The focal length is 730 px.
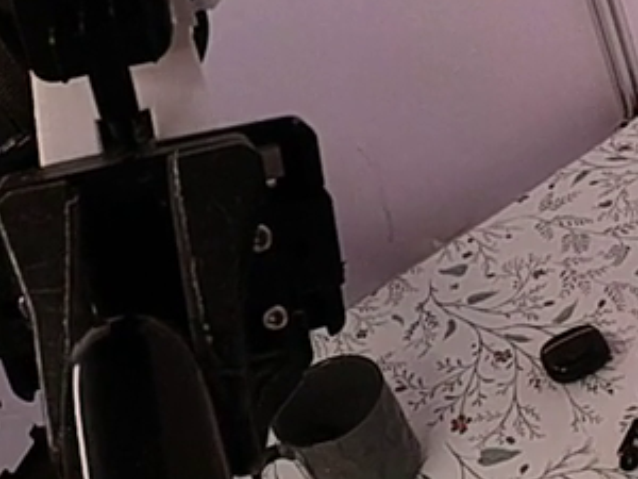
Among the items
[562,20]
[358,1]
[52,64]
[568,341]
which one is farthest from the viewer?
[562,20]

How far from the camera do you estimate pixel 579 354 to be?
528 mm

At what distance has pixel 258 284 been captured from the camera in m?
0.184

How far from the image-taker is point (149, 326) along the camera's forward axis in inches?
4.16

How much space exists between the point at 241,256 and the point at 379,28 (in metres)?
0.642

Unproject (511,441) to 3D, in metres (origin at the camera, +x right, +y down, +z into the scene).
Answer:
(0.142, 0.153, 0.518)

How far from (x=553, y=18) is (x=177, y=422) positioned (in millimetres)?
818

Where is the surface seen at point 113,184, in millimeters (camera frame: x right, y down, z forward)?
(-50, -13, 170)

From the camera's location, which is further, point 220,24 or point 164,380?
point 220,24

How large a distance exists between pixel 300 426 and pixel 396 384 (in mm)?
127

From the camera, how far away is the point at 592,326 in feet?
1.780

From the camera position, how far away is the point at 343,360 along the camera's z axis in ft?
1.789

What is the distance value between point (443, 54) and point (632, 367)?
413 mm

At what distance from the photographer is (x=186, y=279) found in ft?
0.452

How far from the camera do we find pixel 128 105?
0.587 ft

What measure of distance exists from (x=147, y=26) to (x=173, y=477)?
10.5 cm

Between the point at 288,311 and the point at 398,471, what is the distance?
1.204ft

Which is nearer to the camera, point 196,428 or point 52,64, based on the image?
point 196,428

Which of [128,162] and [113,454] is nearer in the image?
[113,454]

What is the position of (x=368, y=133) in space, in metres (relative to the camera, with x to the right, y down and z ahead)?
(0.054, -0.115, 0.779)

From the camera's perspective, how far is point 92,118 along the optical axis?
18.4 centimetres

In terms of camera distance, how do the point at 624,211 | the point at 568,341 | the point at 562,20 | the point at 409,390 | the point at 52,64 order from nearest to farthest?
the point at 52,64 < the point at 568,341 < the point at 409,390 < the point at 624,211 < the point at 562,20

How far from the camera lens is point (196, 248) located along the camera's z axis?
144mm
